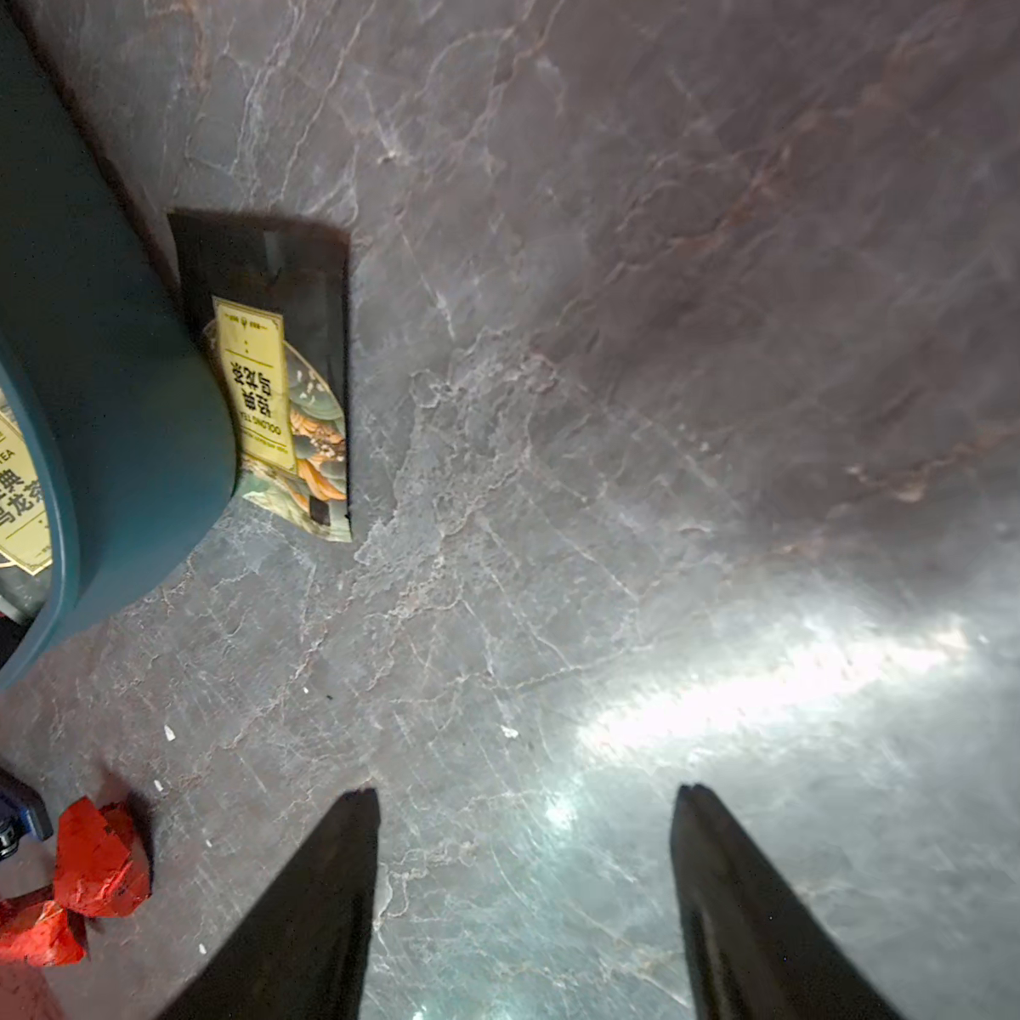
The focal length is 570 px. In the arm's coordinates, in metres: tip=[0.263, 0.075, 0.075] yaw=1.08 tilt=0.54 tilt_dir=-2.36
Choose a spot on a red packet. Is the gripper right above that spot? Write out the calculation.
Red packet: pixel (99, 880)
Where the gripper would land: (647, 635)
Gap right in the image ≈ -0.277 m
Gap up in the image ≈ -0.205 m
Image right, in the arm's axes = (cos(yaw), sin(yaw)) = (cos(1.08), sin(1.08)) = (0.471, 0.882)
Image up, in the arm's axes = (-sin(yaw), cos(yaw)) = (-0.882, 0.471)
Move = gap right × image right + gap up × image up = -0.277 × (0.471, 0.882) + (-0.205) × (-0.882, 0.471) = (0.050, -0.341) m
Goal = tip + move = (0.263, 0.075) + (0.050, -0.341) = (0.313, -0.266) m
Length of the move = √(0.050² + (-0.341)²) = 0.345 m
Lined up (within 0.02 m)? 0.345 ≥ 0.02, so no
